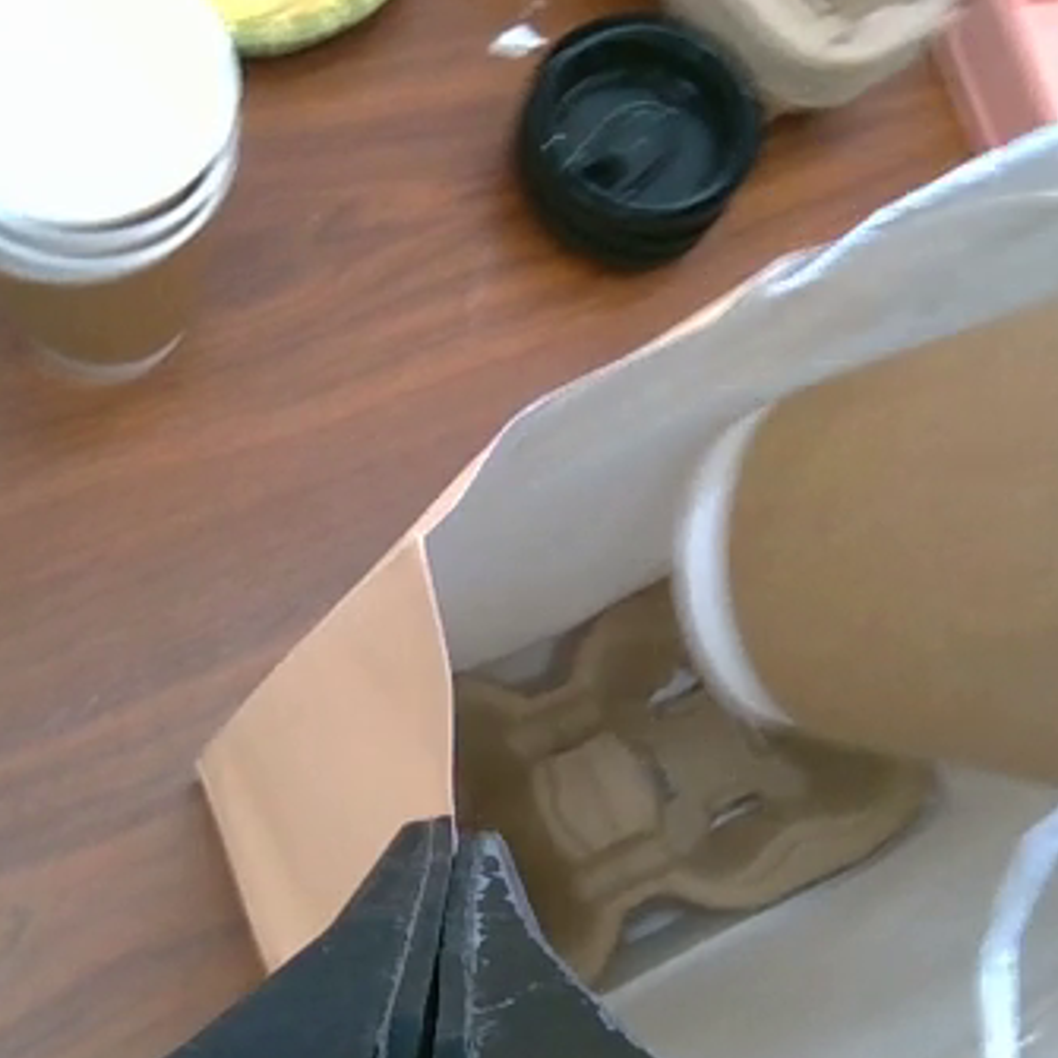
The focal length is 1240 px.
Would pushing the loose black lid toward the takeout coffee send it rightward in this image? yes
Packing a shelf left to right in the order shown in the photo, does the takeout coffee go in after or before the loose black lid? after
Suppose the loose black lid and the takeout coffee were shifted, keeping their distances from the camera, so it looked straight through both. Which would be in front, the loose black lid or the takeout coffee? the takeout coffee
